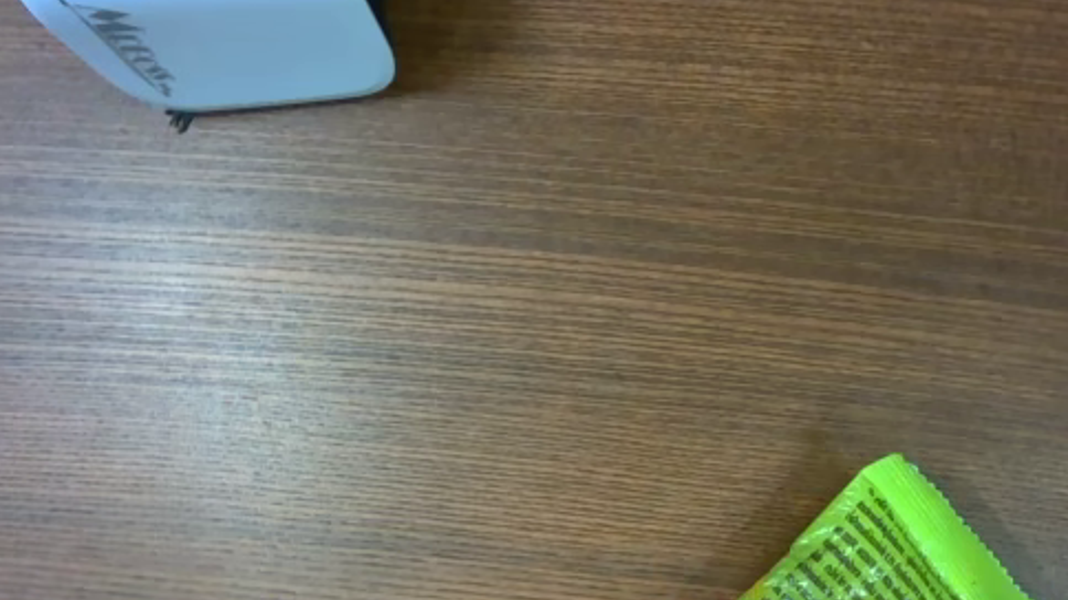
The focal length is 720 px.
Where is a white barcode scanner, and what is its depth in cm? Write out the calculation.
Position in the image: (204, 51)
Edges: (84, 61), (393, 61)
Size in the image = 393 - 84 = 309 px
Physical size ≈ 8.7 cm
Distance from the camera = focal length * physical size / size in the image = 720 * 8.7 / 309 = 20.3 cm
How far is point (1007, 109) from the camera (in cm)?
23.3
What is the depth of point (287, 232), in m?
0.235
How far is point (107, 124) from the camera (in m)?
0.238
